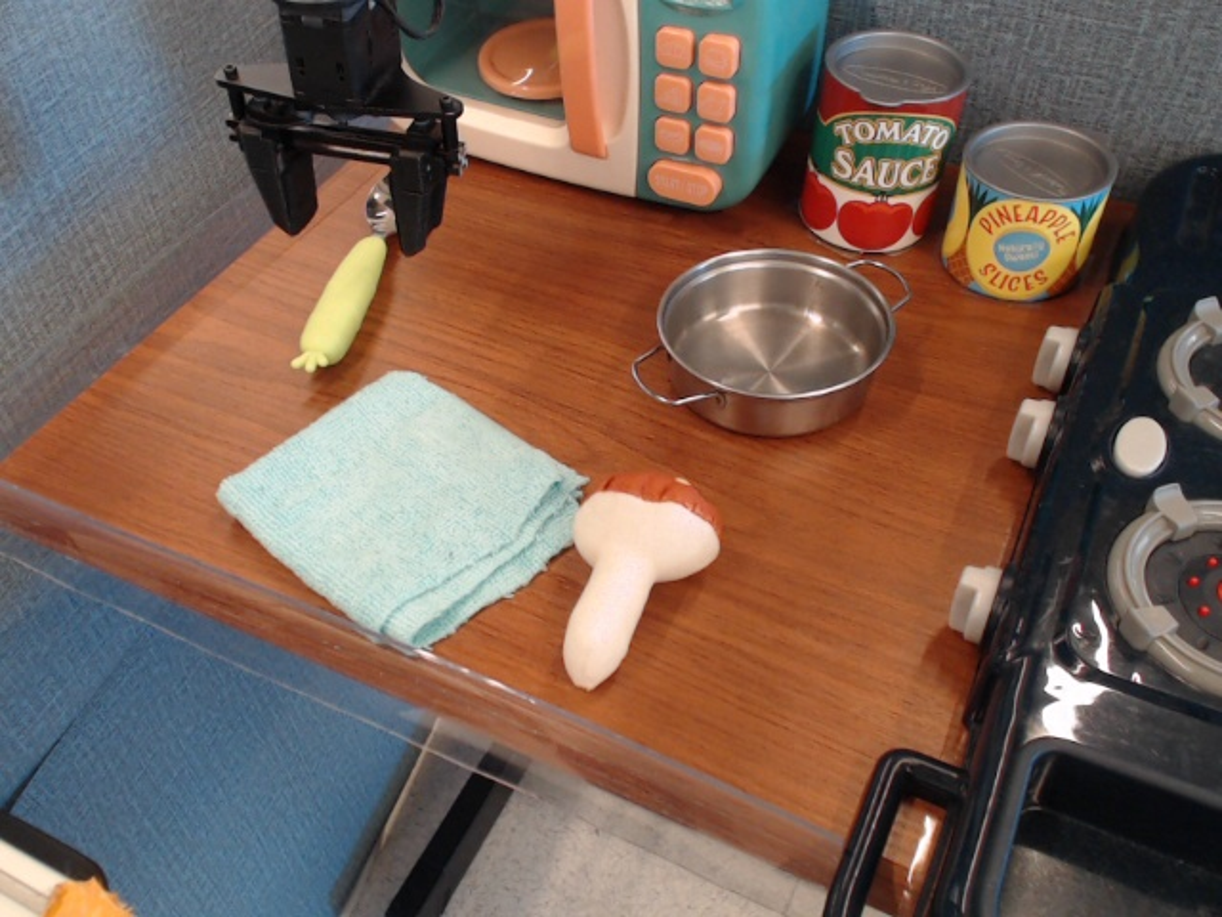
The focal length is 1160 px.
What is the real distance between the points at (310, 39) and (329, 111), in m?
0.03
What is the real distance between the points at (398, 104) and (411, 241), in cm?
5.8
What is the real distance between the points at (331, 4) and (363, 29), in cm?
2.5
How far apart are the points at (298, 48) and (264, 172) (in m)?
0.06
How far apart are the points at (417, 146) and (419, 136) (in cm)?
0.4
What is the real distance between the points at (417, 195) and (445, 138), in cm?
2.6
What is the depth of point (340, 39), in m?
0.43
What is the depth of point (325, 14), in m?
0.42
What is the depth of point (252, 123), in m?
0.47
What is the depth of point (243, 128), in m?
0.47
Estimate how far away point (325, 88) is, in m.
0.45
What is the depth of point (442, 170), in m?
0.47
